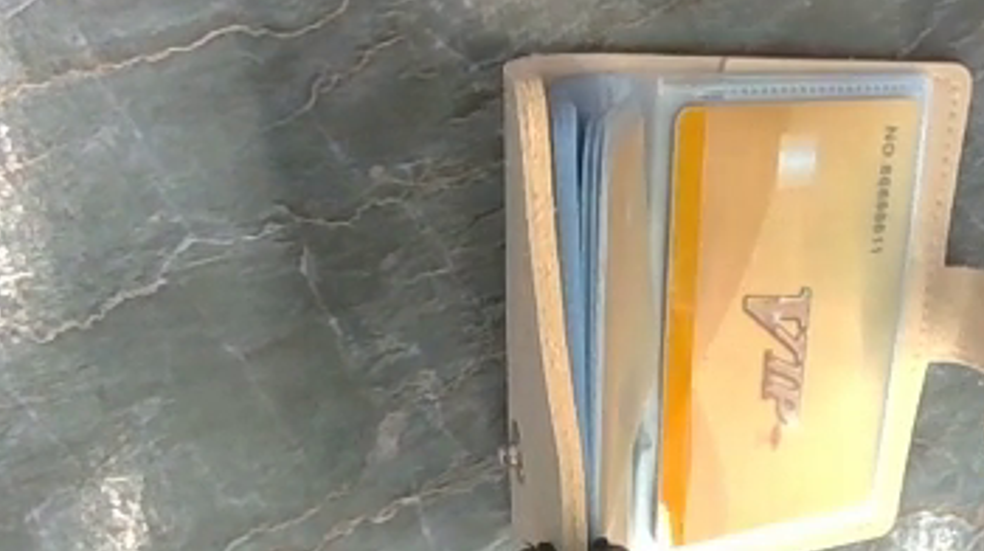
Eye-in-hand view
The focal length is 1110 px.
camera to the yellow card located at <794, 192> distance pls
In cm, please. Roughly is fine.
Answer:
about 20 cm
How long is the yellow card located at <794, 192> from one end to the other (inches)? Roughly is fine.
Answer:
about 3 in
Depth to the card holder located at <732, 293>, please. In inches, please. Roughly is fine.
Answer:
about 8 in
